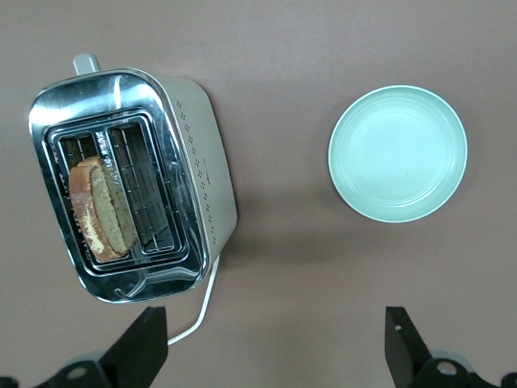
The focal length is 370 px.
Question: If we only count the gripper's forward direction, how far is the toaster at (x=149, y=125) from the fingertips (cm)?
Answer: ~21.5 centimeters

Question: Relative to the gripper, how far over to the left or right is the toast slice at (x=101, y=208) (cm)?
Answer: left 18.3 centimeters

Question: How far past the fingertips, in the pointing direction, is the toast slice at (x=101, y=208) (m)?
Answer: ~0.194 meters

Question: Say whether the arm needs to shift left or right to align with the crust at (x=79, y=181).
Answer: left

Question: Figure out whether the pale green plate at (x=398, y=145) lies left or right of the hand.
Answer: right

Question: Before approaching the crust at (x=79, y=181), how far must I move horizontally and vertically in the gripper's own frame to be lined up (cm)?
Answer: left 19.9 centimeters, up 3.8 centimeters

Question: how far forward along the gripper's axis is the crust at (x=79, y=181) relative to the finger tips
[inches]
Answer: ~7.4 inches

